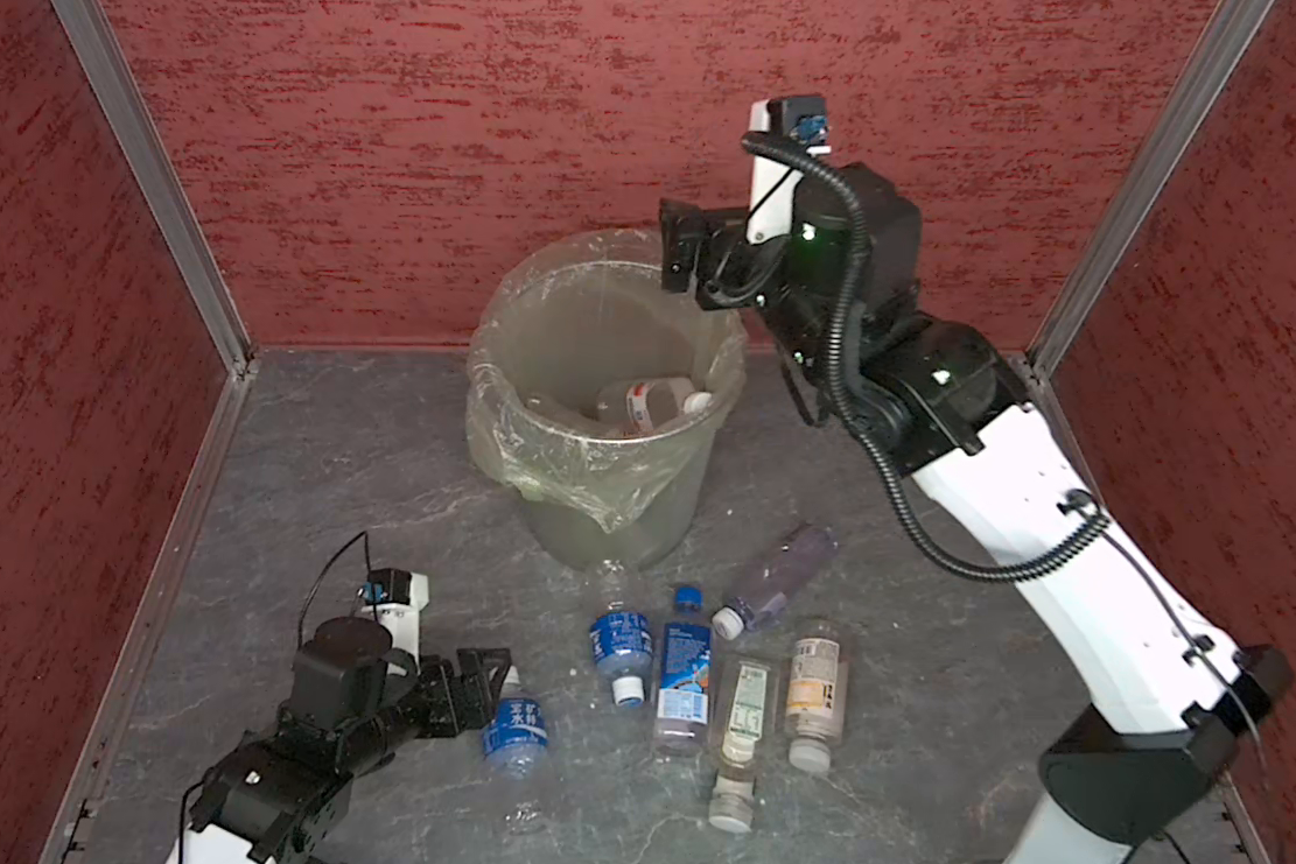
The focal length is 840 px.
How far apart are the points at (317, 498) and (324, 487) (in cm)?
1.6
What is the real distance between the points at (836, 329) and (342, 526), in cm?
75.2
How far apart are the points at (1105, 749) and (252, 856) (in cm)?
51.4
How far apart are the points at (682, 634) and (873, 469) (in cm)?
47.4
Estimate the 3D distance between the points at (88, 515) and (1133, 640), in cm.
97.4
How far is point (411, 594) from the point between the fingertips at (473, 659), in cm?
11.6
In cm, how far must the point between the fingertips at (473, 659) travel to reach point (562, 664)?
14.9
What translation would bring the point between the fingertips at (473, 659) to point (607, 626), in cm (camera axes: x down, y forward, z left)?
-1.2, 8.4, -13.0
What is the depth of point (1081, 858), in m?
0.56
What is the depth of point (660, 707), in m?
0.84
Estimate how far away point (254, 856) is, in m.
0.54
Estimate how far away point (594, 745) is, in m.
0.88
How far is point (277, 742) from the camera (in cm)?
61.6
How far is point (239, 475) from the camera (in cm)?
110.5
